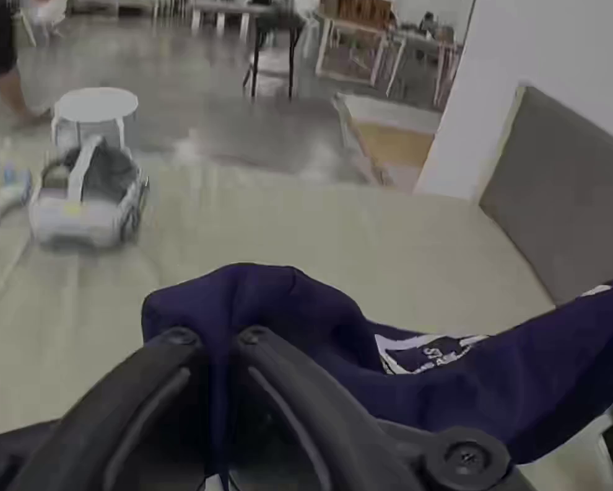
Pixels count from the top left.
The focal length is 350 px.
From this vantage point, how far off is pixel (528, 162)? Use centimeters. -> Pixel (528, 162) sits about 81.3 cm away.
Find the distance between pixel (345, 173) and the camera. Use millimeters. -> Roughly 2128 mm from the viewpoint.
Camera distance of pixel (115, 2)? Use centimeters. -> Its depth is about 479.6 cm.
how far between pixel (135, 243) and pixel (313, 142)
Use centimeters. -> The distance is about 201.0 cm.
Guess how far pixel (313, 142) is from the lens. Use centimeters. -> It's 239.3 cm away.
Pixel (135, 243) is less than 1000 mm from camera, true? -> yep
